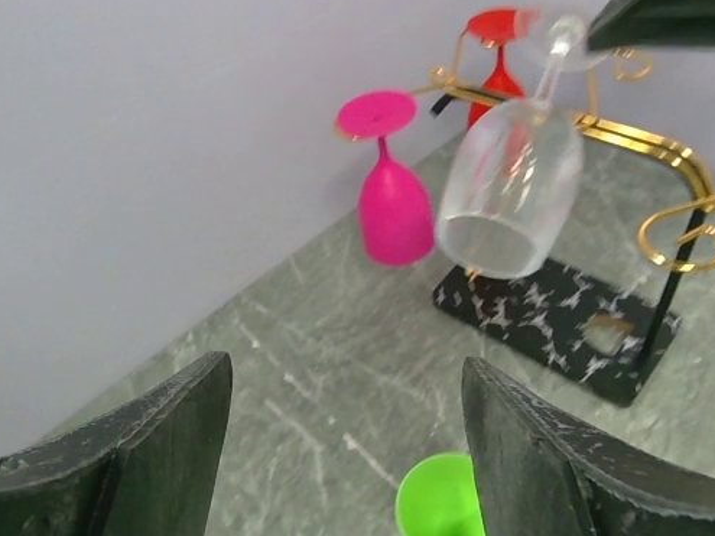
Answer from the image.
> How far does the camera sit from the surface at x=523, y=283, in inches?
Somewhere near 27.9 in.
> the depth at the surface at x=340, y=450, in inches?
Around 24.5 in.
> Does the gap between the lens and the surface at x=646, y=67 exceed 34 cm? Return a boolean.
True
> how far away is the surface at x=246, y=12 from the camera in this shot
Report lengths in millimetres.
Around 604 mm.
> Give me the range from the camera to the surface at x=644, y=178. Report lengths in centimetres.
That's 82.5 cm.
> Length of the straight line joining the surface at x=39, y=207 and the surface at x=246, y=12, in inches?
The distance is about 11.5 in.
